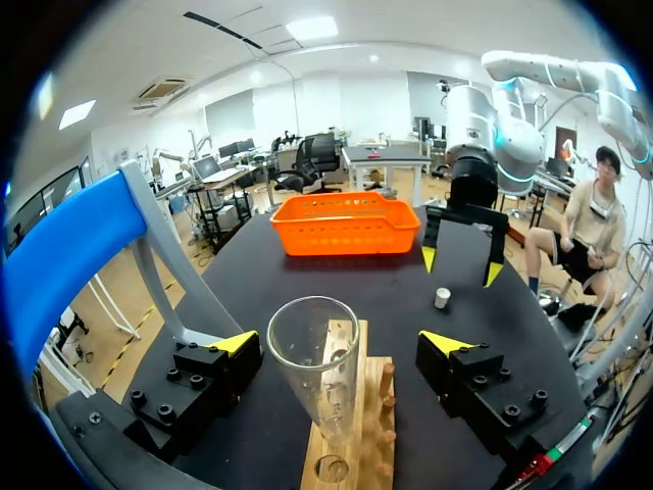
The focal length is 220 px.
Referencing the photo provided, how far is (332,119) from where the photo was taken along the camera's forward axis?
4.244 metres

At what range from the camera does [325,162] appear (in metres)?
3.007

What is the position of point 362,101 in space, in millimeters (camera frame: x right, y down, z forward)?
(579, -3482, 3982)

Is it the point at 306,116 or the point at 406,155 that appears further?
the point at 306,116

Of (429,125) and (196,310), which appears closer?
(196,310)

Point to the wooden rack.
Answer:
(353, 439)

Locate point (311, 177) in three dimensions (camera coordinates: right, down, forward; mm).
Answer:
(-279, -861, 2266)

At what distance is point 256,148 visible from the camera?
4788mm

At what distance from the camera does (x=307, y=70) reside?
3.447 meters

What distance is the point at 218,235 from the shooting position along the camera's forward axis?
6.644 feet

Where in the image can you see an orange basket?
[347,222]

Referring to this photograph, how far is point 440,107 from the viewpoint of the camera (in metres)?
3.855

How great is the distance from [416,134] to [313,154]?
2865 mm

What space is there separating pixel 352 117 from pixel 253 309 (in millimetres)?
5062

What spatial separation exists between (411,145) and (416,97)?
1278 millimetres

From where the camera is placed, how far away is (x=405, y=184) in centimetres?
352.1

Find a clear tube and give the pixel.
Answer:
(314, 361)

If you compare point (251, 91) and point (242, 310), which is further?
point (251, 91)

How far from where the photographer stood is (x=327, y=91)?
3.855 meters

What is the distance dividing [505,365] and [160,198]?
3.175 metres
